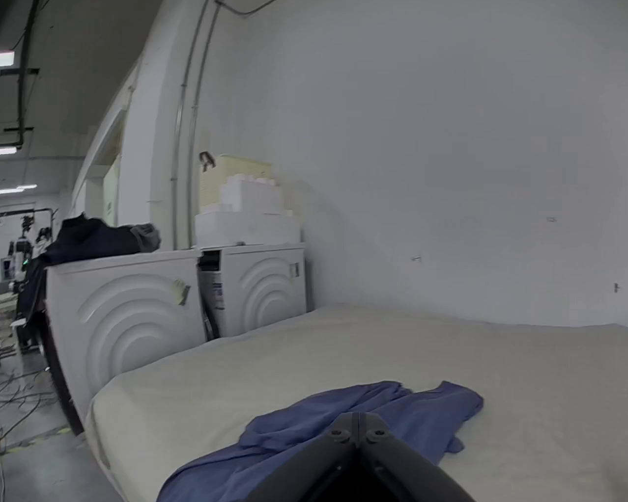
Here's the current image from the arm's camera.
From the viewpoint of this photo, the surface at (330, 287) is 159.2 cm away.
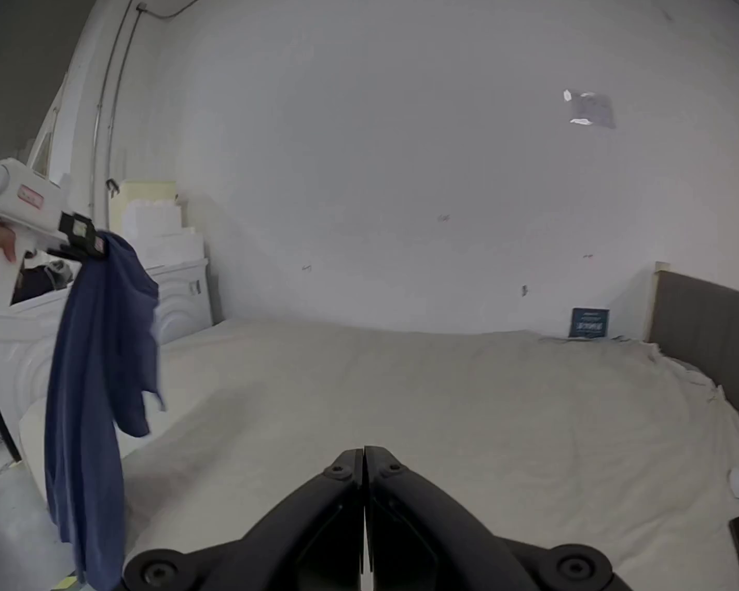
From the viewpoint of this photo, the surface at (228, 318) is 160.3 cm away.
